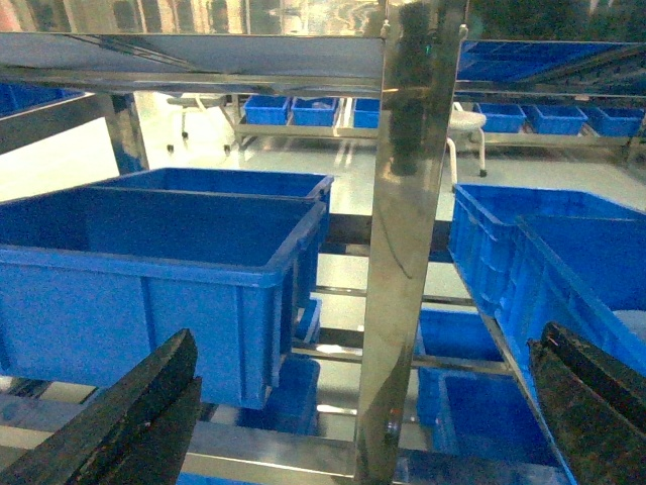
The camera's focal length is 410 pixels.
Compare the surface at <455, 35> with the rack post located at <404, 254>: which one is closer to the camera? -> The surface at <455, 35> is nearer.
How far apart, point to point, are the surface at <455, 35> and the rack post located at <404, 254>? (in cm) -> roughly 12.6 cm
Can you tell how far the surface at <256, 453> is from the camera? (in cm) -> About 41.5 cm from the camera.
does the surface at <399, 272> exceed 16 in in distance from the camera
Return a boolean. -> False
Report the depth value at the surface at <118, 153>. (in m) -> About 1.081 m.
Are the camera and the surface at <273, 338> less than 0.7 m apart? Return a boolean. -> True
